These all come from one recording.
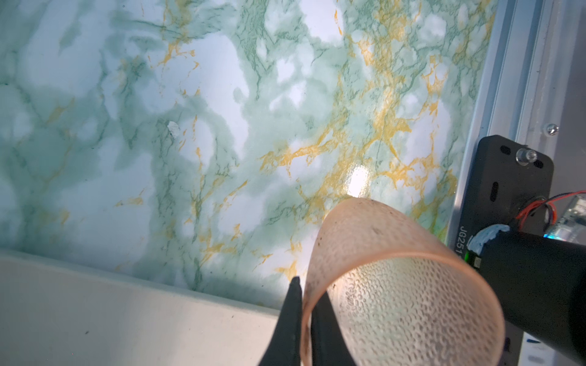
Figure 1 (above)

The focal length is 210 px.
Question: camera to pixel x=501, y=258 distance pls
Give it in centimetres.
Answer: 14.5

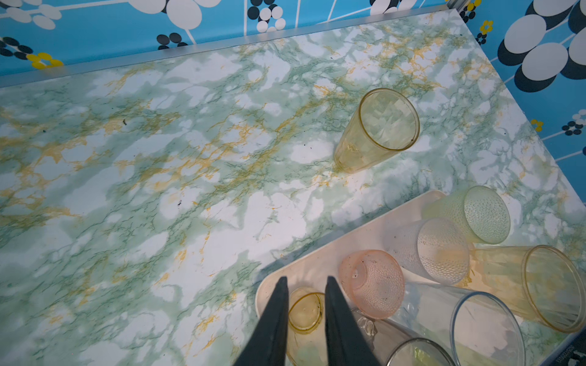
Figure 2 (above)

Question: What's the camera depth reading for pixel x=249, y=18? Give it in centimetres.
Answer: 42.1

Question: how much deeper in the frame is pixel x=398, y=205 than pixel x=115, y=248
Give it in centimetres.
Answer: 9.6

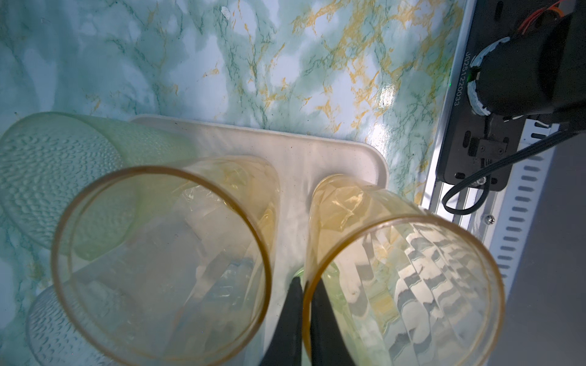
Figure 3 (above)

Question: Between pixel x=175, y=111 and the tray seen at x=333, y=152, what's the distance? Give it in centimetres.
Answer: 16.3

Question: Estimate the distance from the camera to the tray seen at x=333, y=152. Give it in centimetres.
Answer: 21.1

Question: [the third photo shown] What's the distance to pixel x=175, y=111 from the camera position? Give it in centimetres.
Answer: 20.5

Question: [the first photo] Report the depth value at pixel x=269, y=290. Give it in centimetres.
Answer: 14.7

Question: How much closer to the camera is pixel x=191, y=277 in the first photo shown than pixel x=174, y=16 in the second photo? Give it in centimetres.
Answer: 22.5

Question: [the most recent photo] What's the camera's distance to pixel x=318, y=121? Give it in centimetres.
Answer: 20.9

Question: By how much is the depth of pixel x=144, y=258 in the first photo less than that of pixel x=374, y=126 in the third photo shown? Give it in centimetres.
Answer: 7.5

